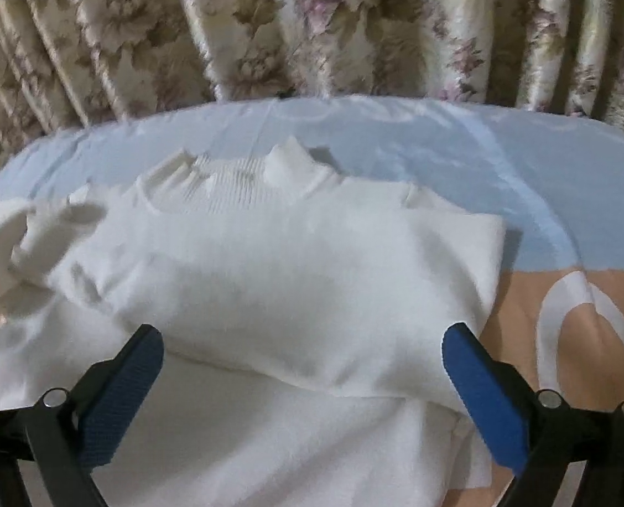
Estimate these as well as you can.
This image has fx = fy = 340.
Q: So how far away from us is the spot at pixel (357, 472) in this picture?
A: 14.5 cm from the camera.
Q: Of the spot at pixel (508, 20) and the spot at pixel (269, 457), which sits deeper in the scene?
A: The spot at pixel (508, 20), it's more distant.
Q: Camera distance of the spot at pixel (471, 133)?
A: 30.7 cm from the camera.
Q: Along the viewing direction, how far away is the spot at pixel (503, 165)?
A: Depth: 27.2 cm.
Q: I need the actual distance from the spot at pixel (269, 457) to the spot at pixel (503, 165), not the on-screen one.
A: 29.5 cm or so.
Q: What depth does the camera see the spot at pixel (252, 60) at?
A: The depth is 55.7 cm.
